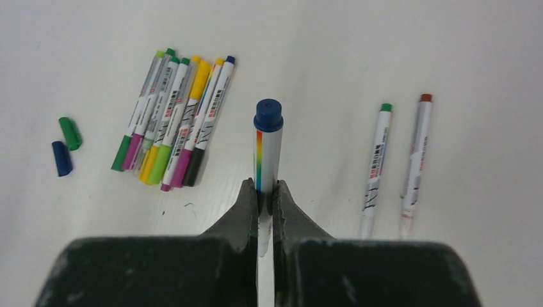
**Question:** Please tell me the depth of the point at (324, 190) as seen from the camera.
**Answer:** 255 mm

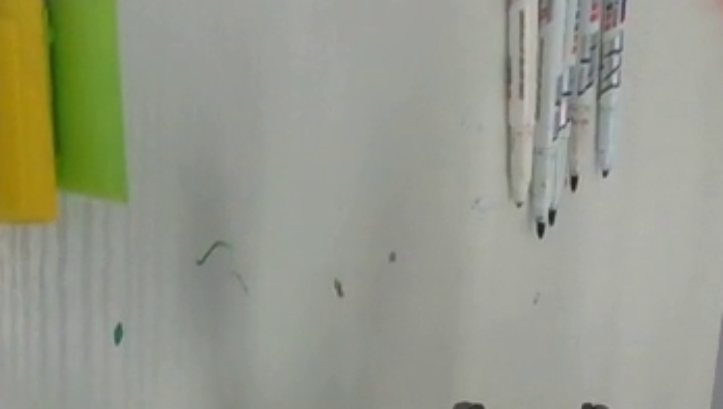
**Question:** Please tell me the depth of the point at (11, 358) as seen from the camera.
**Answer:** 183 mm

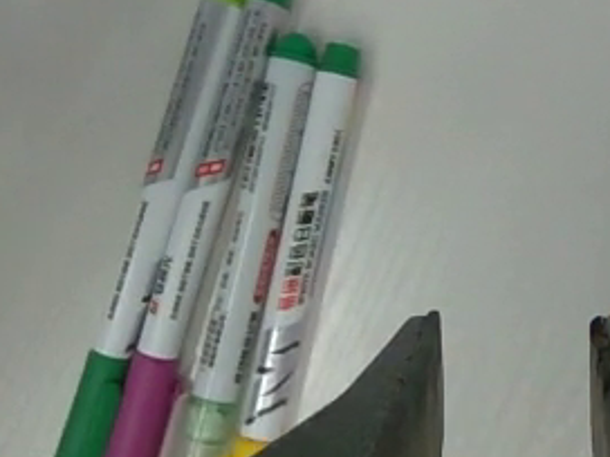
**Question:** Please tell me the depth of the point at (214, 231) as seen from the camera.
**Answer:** 248 mm

